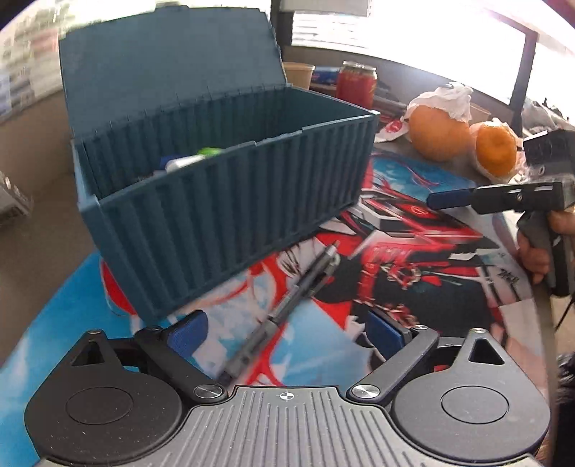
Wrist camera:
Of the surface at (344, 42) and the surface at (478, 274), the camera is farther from the surface at (344, 42).
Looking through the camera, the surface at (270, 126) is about 259 mm away.
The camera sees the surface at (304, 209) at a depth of 198 mm.
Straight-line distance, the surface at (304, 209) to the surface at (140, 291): 127 mm.
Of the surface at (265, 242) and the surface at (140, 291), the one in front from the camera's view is the surface at (140, 291).
